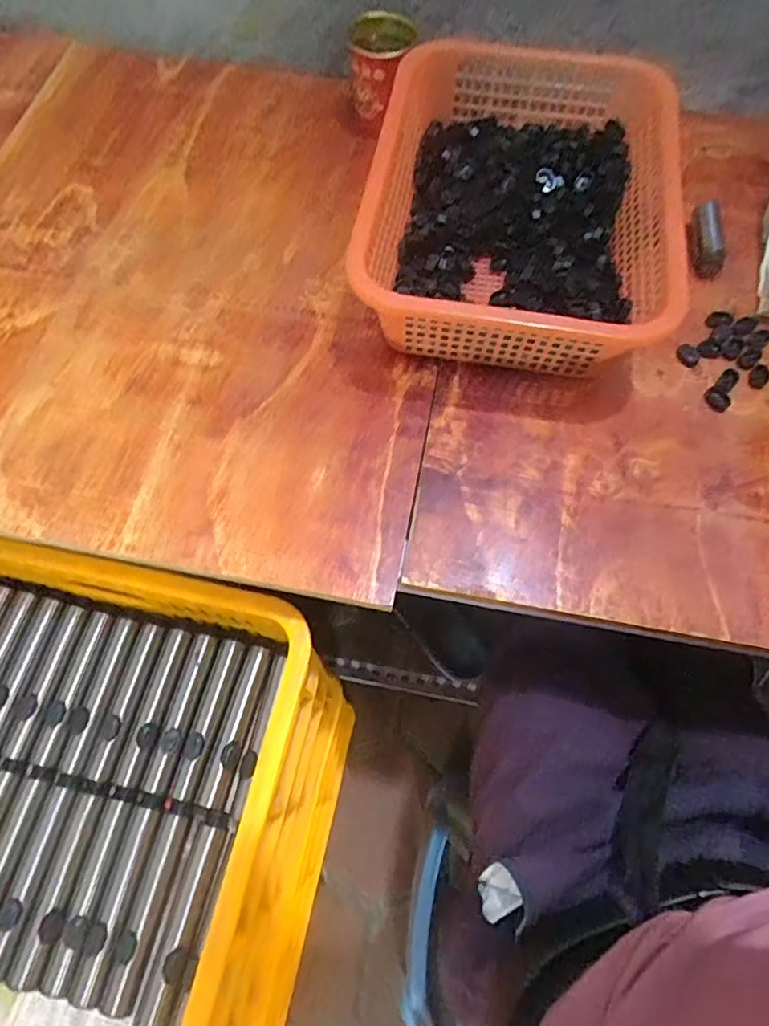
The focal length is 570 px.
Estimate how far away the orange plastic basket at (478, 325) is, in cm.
52.4
